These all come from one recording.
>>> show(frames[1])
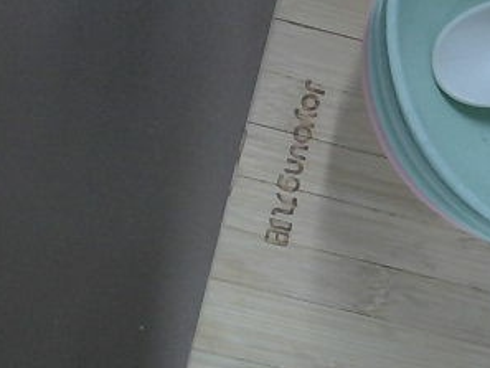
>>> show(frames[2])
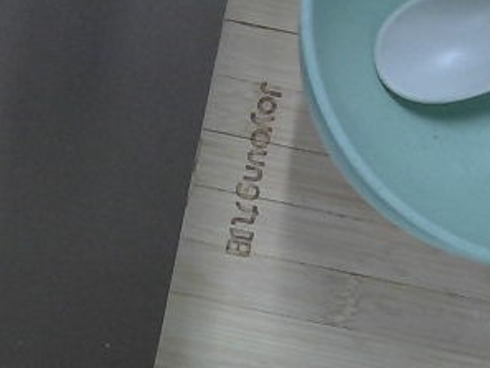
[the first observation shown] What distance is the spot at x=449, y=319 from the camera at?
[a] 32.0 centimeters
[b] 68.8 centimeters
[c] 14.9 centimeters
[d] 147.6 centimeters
[a] 32.0 centimeters
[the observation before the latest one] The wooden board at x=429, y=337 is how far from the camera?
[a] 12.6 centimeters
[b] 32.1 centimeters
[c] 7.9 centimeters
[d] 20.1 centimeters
[b] 32.1 centimeters
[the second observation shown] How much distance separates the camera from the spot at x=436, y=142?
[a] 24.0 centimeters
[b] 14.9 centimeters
[a] 24.0 centimeters
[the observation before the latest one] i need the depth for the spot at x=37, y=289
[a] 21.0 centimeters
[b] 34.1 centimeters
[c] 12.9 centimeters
[b] 34.1 centimeters
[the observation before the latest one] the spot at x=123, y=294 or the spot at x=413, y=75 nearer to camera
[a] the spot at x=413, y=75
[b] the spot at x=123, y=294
[a] the spot at x=413, y=75
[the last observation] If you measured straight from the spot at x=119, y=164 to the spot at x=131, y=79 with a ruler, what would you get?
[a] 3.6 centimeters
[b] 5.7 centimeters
[a] 3.6 centimeters
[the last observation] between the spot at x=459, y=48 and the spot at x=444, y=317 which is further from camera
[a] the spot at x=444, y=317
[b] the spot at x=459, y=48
[a] the spot at x=444, y=317
